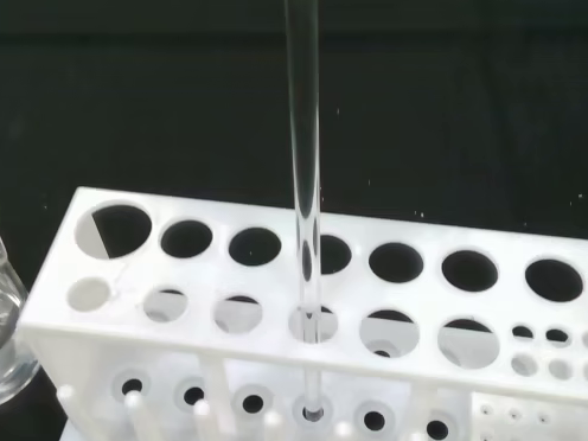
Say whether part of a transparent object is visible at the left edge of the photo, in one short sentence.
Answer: Yes, part of a clear object is visible at the left edge.
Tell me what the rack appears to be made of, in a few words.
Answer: White plastic
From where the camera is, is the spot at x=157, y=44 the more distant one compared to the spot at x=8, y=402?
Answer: Yes
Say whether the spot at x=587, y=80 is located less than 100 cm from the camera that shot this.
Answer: Yes
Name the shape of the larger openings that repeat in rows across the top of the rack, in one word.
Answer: Circles
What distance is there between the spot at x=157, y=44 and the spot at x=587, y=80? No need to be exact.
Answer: 29 cm
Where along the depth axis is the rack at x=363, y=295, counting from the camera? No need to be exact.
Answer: 27 cm
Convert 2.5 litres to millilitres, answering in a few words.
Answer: 2,500 millilitres
